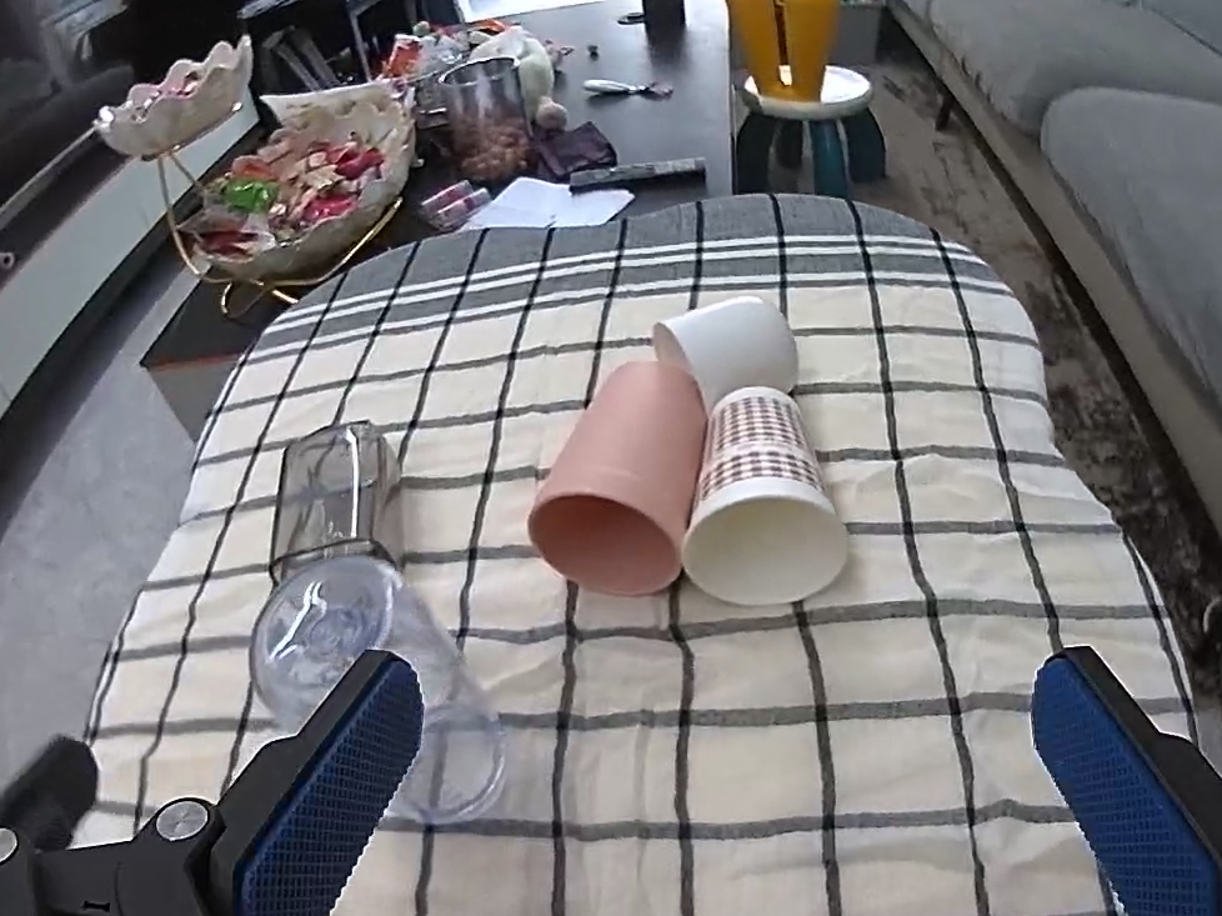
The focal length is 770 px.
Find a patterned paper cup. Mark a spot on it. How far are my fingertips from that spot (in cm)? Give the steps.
Where the fingertips would meet: pixel (732, 653), depth ≈ 12.9 cm
Patterned paper cup: pixel (766, 507), depth ≈ 32.2 cm
Ahead = object depth - fingertip depth = 32.2 - 12.9 = 19.3 cm
Right of the fingertips ≈ 1.6 cm
Down from the fingertips ≈ -0.9 cm
Straight-line distance = sqrt(ahead^2 + right^2 + down^2) = sqrt(19.3^2 + 1.6^2 + (-0.9)^2) = 19.4 cm
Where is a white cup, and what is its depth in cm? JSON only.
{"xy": [729, 345], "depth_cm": 40.1}
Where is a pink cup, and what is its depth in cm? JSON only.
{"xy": [622, 476], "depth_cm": 33.1}
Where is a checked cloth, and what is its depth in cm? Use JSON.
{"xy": [716, 832], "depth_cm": 28.3}
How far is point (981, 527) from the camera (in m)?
0.378
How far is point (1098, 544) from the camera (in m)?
0.363
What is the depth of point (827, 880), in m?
0.266
